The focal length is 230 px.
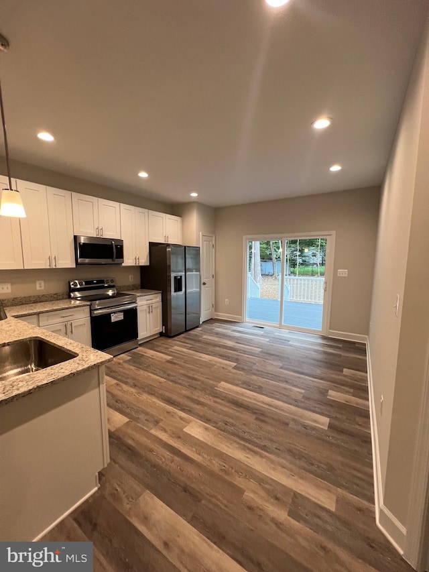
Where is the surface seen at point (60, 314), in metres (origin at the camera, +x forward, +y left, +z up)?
(2.94, 1.94, -0.35)

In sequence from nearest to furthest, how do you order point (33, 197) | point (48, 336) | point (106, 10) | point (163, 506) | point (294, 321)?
1. point (106, 10)
2. point (163, 506)
3. point (48, 336)
4. point (33, 197)
5. point (294, 321)

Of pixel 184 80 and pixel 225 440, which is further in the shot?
pixel 225 440

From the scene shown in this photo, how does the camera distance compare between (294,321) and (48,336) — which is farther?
(294,321)

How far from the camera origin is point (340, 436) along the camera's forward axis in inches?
80.0

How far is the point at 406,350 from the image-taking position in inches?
47.6

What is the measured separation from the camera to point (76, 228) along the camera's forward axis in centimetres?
332

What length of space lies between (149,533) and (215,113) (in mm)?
2938

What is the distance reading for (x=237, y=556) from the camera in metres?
1.21

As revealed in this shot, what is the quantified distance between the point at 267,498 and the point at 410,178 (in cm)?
215

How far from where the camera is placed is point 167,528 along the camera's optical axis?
4.36ft

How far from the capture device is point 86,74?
5.11 ft

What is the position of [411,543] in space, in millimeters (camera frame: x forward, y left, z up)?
(1182, -995, -1302)

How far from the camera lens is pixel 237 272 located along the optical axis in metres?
5.44

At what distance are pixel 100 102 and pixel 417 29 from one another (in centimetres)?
206

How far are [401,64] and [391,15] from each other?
0.41 m

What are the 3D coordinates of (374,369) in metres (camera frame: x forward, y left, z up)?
(2.51, -1.72, -0.90)

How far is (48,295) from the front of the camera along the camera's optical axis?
3.33 metres

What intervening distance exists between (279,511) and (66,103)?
326 cm

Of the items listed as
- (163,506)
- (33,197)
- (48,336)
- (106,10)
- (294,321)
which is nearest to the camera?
(106,10)

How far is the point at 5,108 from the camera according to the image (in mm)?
1920

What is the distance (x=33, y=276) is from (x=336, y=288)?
16.1ft
